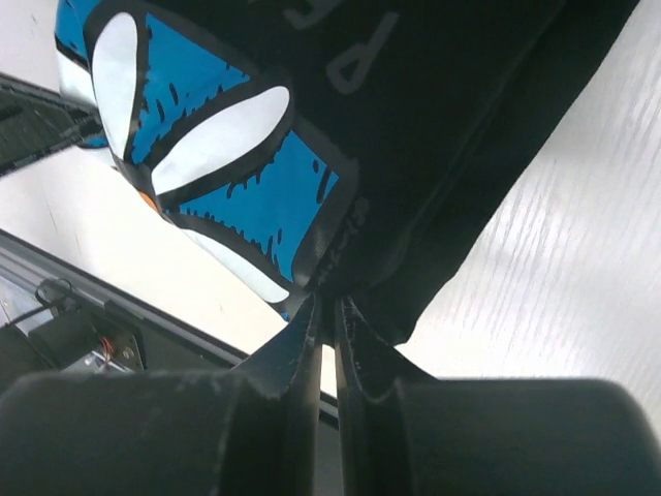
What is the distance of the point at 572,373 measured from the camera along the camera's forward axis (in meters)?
0.231

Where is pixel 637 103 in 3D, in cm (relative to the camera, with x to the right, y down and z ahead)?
(12.6, -6.2, 16.2)

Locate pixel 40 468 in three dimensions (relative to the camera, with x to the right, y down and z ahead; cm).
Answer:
(-2.1, 1.6, 2.9)

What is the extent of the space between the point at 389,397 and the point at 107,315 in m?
0.540

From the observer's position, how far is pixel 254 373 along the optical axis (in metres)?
0.076

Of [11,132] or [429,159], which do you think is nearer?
[429,159]

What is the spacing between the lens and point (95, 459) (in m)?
0.029

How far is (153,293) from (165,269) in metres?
0.050

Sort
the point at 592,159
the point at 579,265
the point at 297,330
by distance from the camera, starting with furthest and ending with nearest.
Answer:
the point at 579,265, the point at 592,159, the point at 297,330

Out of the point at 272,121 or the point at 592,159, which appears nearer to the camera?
the point at 272,121

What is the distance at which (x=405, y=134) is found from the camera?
0.127m

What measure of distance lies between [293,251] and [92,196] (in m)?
0.355

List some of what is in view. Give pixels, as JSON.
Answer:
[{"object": "black cloth", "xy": [454, 124]}]

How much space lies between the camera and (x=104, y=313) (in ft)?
1.631

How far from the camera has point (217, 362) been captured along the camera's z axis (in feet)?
1.382

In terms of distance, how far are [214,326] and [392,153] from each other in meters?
0.317

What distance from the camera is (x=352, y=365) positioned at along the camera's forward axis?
80 millimetres

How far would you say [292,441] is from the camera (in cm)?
7.1
